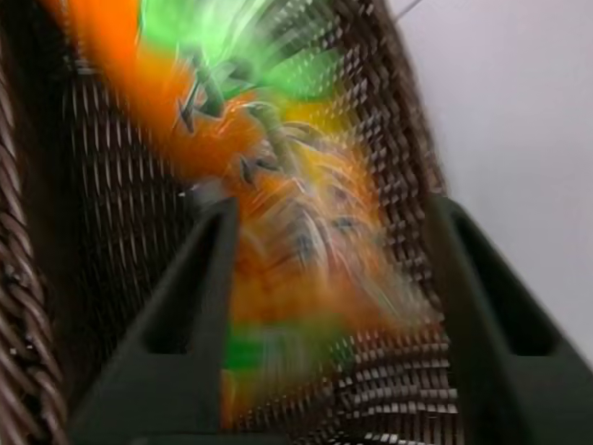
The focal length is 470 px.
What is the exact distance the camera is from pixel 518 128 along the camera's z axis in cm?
42.5

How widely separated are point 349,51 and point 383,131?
59 mm

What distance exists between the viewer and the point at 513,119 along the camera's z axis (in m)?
0.425

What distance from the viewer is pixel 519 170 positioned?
419 millimetres

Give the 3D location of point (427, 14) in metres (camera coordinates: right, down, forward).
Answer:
(0.119, -0.190, 0.433)

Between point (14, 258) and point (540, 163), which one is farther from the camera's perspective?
point (540, 163)

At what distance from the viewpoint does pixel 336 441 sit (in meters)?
0.275

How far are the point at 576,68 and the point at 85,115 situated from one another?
0.426m

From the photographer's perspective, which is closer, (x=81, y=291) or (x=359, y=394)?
(x=81, y=291)

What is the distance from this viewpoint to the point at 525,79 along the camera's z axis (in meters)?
0.432

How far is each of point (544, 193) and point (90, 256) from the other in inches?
14.79

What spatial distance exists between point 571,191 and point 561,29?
0.154m

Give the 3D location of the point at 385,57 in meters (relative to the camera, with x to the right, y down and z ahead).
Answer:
(0.059, -0.109, 0.314)

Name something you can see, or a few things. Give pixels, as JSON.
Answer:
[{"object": "bag", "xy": [320, 231]}]

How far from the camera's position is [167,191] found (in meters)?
0.263

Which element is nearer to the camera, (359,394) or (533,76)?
(359,394)

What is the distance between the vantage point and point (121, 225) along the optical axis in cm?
24.4

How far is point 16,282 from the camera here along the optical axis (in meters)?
0.163
